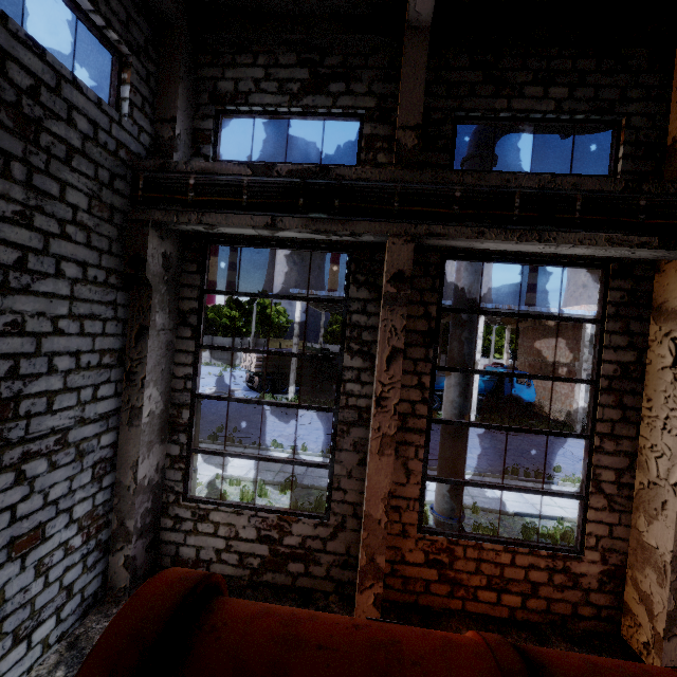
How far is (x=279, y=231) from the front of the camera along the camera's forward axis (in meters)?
5.57

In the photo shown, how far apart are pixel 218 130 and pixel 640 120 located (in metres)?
7.57

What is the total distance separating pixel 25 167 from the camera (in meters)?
3.95

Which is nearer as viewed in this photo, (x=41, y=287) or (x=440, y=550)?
(x=41, y=287)

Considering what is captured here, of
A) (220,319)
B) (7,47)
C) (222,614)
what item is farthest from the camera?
(220,319)

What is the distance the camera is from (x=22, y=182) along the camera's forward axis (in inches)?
155

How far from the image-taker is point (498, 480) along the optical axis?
44.7 feet

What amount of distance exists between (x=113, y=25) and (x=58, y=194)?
2839mm

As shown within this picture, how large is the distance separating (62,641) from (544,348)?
33282 millimetres

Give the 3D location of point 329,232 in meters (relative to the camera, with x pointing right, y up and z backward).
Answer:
(-0.14, 1.70, -5.40)

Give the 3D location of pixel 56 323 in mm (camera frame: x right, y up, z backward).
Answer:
(-3751, 204, -4504)

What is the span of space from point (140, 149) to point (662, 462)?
9956 millimetres

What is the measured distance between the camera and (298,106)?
20.9 ft

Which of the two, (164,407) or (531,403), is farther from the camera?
(531,403)

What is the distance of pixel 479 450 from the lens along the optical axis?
17.4 m

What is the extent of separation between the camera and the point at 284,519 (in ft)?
21.0

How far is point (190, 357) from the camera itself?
6562 mm

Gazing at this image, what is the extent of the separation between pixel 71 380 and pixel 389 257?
4.95 m

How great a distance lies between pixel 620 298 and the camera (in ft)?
19.2

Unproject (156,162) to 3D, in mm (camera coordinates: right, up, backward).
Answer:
(-3005, 2900, -5574)

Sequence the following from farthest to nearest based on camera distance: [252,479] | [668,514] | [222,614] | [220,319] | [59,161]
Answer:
[220,319] → [252,479] → [668,514] → [59,161] → [222,614]

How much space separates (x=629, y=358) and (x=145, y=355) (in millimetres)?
8343

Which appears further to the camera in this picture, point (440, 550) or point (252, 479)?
point (252, 479)
